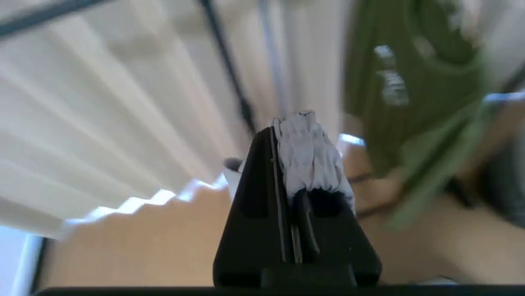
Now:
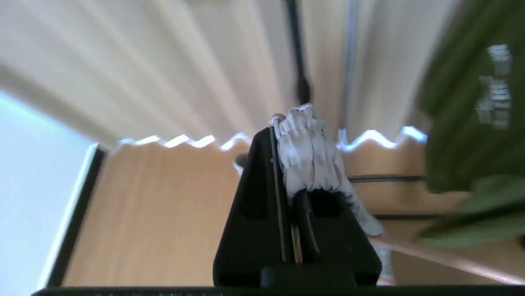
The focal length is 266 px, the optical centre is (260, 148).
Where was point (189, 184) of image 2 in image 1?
[155, 245]
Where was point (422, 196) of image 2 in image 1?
[374, 186]
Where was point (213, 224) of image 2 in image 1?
[191, 280]
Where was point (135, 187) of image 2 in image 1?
[94, 267]
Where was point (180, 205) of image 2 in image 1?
[151, 271]
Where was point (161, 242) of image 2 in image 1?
out of view
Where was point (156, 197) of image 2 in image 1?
[121, 271]
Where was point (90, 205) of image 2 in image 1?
out of view
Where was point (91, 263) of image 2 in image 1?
out of view
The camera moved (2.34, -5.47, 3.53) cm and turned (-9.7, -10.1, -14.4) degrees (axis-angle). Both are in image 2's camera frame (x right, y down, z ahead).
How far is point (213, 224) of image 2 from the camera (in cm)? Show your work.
Match in image 1: (191, 280)
Lens distortion: small
Without the rotation = (191, 280) rotated by (9.7, 10.1, 14.4) degrees = (219, 211)
Shift in y = 211 - 224 = -13 px
Pixels from centre = 211 - 148 = 63 px
Depth = (focal length * move down - pixels from centre * move ahead) / shift = (266 * (-5.47) - 63 * 3.53) / (-13) = (-1455.02 - 222.39) / (-13) = -1677.41 / (-13) = 129.0 cm
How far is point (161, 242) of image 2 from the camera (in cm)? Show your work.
Match in image 1: out of view, so can't triangulate
Depth ≈ 134.2 cm
